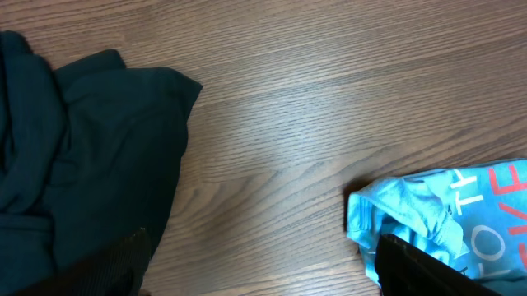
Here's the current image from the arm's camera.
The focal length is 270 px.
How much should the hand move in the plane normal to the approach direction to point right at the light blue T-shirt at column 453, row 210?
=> 214 millimeters to the right, then 122 millimeters down.
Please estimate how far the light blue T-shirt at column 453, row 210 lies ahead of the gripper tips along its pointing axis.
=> 168 millimeters.
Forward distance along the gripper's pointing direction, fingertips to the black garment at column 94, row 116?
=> 196 millimeters.
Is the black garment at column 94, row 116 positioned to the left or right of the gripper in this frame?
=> Left.
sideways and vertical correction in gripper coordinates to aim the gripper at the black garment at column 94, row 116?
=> 179 millimeters to the left, then 21 millimeters down.
